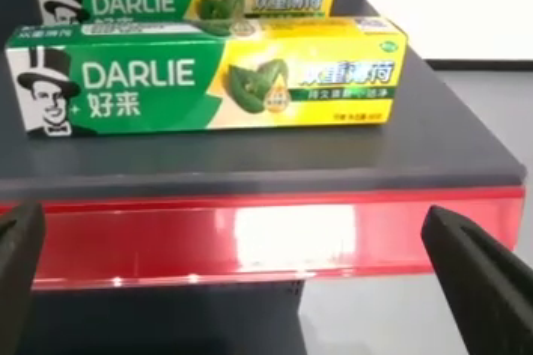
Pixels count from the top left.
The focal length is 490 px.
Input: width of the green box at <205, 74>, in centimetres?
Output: 4.7 cm
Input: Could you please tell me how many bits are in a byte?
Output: Eight bits
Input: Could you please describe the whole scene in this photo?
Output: Two green and yellow boxes with Darlie branding lie one behind the other on a dark grey shelf with a shiny red front edge. Dark gripper fingers reach in from the left and right sides, and a pale grey surface is visible below and to the right.
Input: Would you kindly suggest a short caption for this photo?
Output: Gripper facing boxes on a shelf
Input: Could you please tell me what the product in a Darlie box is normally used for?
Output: Cleaning teeth
